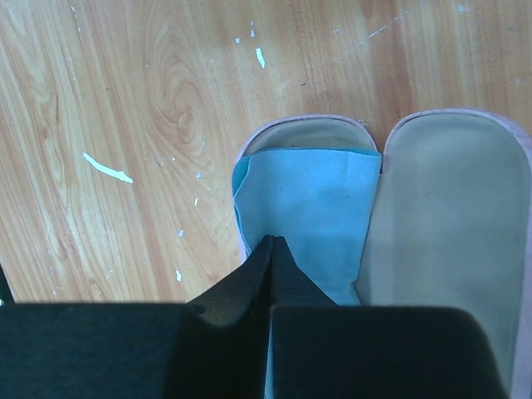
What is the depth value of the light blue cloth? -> 15 centimeters
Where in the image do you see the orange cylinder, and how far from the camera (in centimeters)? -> not visible
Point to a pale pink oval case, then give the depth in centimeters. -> (456, 218), 15 centimeters
